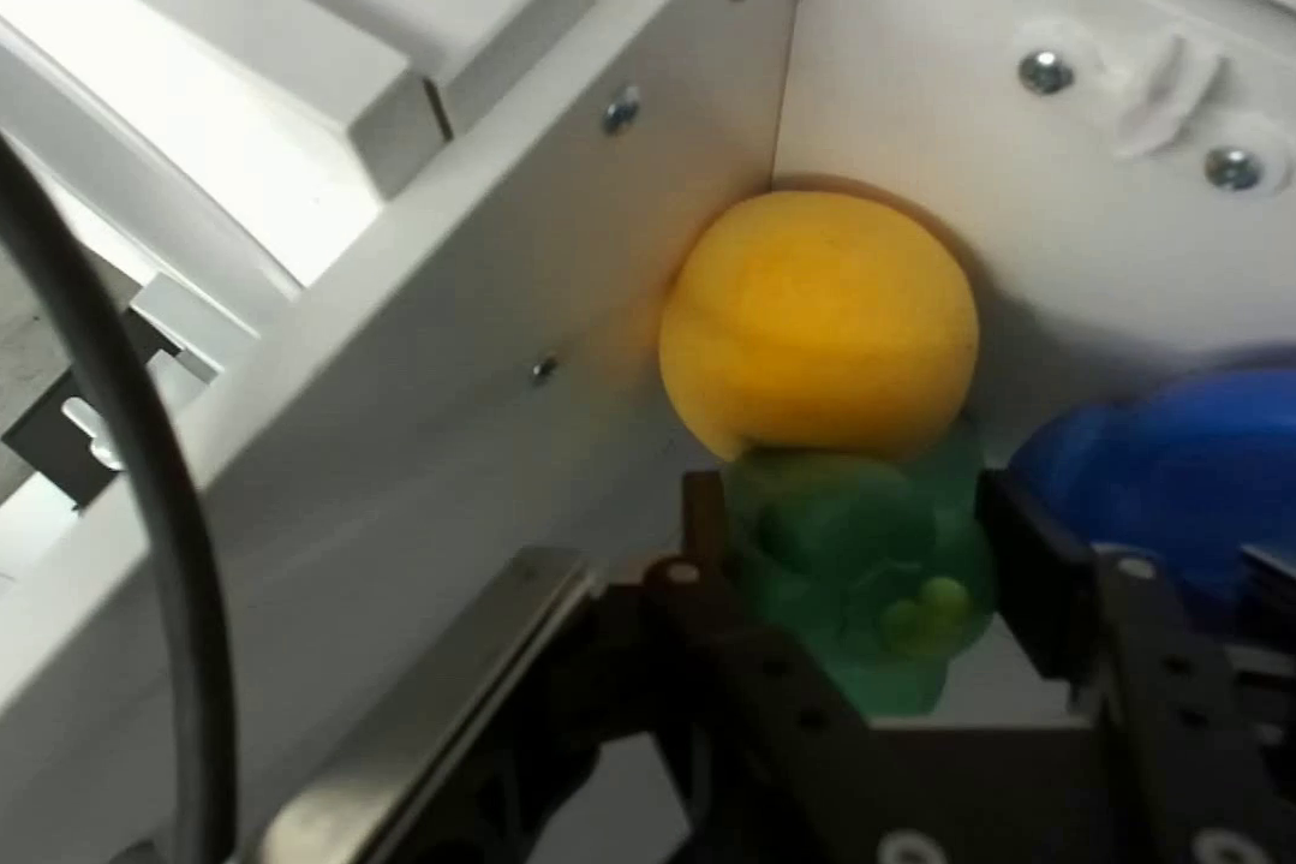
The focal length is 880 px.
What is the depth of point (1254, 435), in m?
0.14
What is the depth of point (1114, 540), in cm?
15.3
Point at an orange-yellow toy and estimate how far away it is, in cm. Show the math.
Location: (819, 316)
Opposite edges: (662, 325), (977, 325)
Size in the image = 977 − 662 = 315 px
True size ≈ 6.0 cm
Depth = focal length × true size ÷ size in the image = 880 × 6.0 ÷ 315 = 16.8 cm
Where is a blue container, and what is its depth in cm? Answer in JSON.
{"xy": [1289, 458], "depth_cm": 13.5}
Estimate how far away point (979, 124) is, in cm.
15.3
